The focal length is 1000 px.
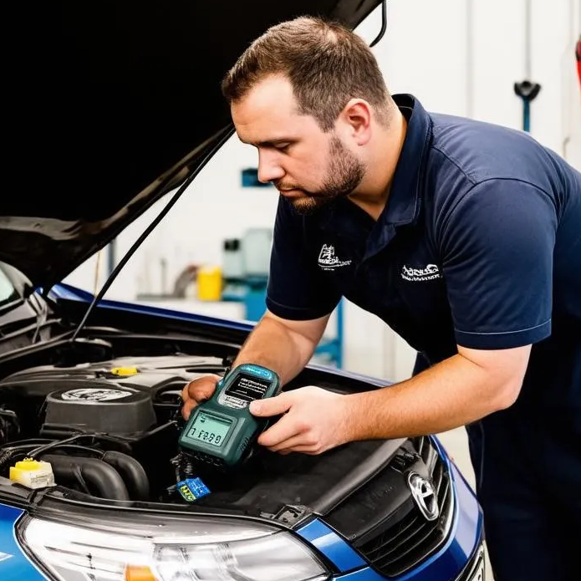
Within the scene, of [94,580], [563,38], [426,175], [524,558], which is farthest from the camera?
[563,38]

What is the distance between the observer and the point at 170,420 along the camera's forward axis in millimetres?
1912

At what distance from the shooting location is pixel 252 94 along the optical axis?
147cm

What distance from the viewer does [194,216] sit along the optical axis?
219 inches

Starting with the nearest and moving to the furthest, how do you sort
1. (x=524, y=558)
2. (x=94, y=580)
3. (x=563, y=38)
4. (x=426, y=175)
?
(x=94, y=580)
(x=426, y=175)
(x=524, y=558)
(x=563, y=38)

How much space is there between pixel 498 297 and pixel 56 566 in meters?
0.71

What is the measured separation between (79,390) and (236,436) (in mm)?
470

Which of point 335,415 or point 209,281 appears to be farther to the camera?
point 209,281

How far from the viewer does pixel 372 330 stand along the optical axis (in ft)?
17.8

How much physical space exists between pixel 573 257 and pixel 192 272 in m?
4.05

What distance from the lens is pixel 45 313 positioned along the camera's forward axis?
7.96 feet

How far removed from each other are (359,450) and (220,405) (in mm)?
302

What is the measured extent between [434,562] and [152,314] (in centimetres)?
123

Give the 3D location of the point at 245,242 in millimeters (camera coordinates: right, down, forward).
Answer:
(-247, -266, 5484)

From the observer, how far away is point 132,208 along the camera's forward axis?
2202 millimetres

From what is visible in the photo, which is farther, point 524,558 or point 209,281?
point 209,281

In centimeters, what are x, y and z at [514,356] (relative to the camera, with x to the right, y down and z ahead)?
(33, 10, 147)

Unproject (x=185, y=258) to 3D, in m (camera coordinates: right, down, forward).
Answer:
(-0.59, -0.18, 5.58)

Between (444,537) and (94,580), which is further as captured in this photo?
(444,537)

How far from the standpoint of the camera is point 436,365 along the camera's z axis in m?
1.54

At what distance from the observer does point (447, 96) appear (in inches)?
207

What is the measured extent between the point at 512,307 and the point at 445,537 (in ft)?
1.56

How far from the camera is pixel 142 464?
5.84 ft
